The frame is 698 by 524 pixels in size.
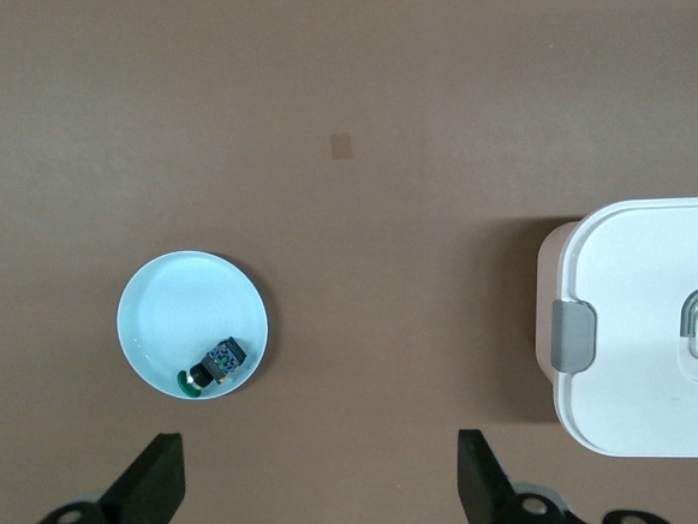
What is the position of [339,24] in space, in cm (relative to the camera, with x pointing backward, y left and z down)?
(-53.3, 1.1, -27.2)

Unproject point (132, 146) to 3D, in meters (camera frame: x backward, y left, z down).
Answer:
(-0.561, 0.261, -0.140)

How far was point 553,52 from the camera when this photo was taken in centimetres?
52.5

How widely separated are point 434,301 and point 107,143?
1.439ft

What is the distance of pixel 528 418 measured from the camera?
0.574 m

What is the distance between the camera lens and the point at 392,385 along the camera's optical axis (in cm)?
57.8

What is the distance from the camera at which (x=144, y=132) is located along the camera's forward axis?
0.559m

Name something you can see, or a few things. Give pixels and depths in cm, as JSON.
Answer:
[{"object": "box", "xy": [650, 272], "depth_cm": 40.0}, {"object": "grey clip", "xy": [572, 335], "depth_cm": 41.0}, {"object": "pale blue plate", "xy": [169, 308], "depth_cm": 58.0}]

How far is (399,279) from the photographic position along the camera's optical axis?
1.847 ft

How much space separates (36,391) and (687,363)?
740 mm

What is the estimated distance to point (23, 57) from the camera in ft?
1.824

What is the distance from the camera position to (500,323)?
1.845ft

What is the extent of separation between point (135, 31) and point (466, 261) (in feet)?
1.560

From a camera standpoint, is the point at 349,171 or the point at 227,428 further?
the point at 227,428

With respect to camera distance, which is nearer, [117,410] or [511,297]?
[511,297]

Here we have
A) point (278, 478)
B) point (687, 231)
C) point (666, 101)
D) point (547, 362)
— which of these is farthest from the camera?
point (278, 478)

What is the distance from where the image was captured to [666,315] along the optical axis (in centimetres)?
40.4

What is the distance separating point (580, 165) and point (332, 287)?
32.5 centimetres
